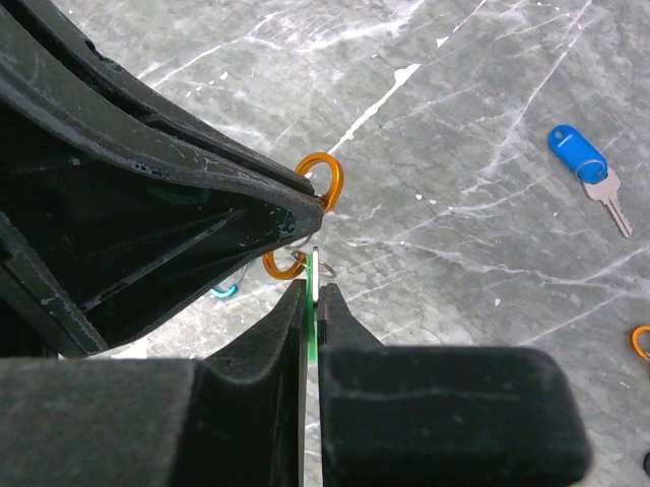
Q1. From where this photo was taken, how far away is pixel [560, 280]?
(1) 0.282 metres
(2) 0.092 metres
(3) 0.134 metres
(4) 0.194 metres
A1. 1

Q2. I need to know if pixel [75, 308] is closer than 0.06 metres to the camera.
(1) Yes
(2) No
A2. 2

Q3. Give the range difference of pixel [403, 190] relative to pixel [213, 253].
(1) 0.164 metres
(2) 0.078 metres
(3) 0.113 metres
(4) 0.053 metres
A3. 1

